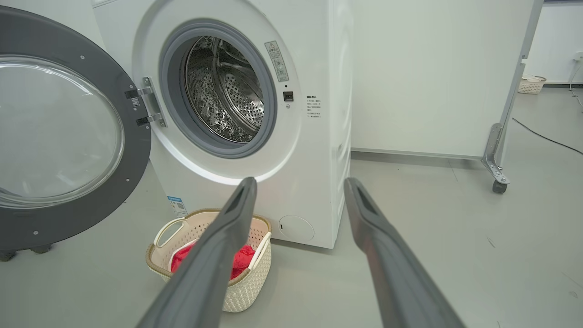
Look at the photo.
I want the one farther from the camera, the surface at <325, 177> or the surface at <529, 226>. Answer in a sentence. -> Of the surface at <325, 177> and the surface at <529, 226>, the more remote from the camera is the surface at <529, 226>.
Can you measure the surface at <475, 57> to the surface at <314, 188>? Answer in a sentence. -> The segment joining the surface at <475, 57> and the surface at <314, 188> has a length of 72.1 cm.
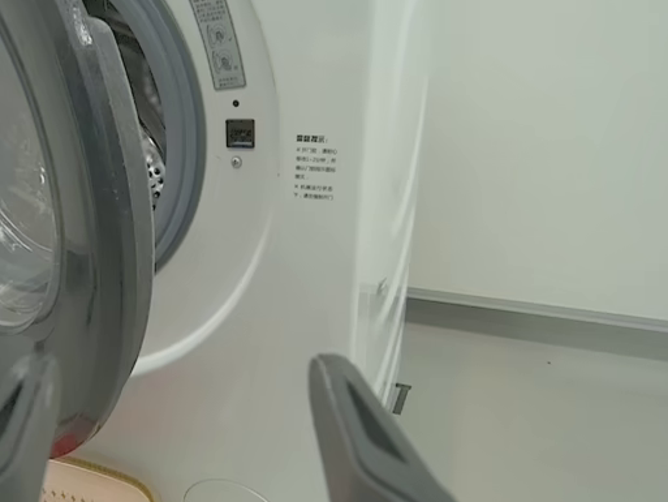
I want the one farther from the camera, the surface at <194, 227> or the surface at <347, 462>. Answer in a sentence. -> Of the surface at <194, 227> and the surface at <347, 462>, the more remote from the camera is the surface at <194, 227>.
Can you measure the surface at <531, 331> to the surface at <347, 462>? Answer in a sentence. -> The segment joining the surface at <531, 331> and the surface at <347, 462> has a length of 116.7 cm.
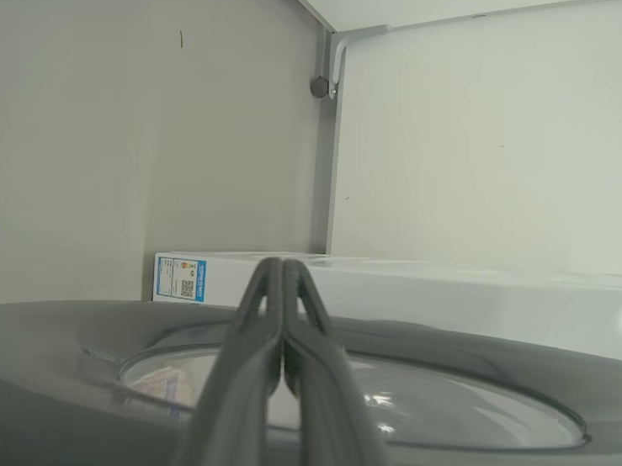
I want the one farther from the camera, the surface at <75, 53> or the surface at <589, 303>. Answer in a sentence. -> Of the surface at <75, 53> and the surface at <589, 303>, the more remote from the camera is the surface at <75, 53>.
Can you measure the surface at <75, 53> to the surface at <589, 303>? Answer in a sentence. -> The segment joining the surface at <75, 53> and the surface at <589, 303> has a length of 65.6 cm.
